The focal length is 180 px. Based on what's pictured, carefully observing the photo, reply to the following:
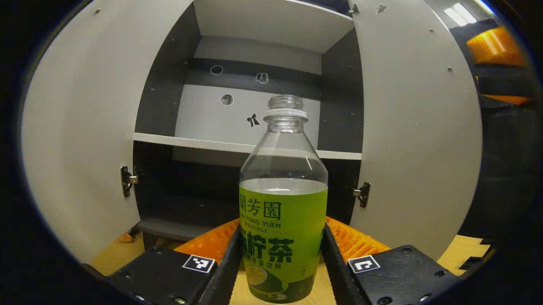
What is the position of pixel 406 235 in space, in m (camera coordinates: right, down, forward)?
(0.202, 0.152, 0.185)

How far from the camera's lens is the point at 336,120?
1.494ft

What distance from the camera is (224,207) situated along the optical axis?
1.461 ft

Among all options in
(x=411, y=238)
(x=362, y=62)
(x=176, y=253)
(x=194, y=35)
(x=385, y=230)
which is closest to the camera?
(x=176, y=253)

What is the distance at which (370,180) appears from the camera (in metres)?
0.294

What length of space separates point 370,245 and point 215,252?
0.097m

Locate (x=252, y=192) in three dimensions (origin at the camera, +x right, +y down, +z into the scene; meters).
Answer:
(-0.012, 0.027, 0.104)

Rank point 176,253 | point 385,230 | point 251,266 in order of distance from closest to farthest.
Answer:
point 176,253
point 251,266
point 385,230

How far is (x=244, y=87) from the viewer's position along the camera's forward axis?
0.512 metres

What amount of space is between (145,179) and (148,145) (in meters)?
0.082

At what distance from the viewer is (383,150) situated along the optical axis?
0.270m

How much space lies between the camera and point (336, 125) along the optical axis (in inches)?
17.89

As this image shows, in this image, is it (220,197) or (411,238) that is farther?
(220,197)

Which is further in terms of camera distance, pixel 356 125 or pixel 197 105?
pixel 197 105

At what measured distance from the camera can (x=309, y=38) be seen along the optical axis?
1.492 feet

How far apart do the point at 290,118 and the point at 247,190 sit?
60 millimetres

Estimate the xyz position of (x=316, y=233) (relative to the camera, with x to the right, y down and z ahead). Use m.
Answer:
(0.028, 0.062, 0.104)

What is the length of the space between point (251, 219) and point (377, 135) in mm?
289

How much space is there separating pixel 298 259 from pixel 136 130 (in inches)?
12.60

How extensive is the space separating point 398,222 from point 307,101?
0.482m

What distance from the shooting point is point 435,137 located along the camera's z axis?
162 millimetres

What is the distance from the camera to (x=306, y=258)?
100 mm
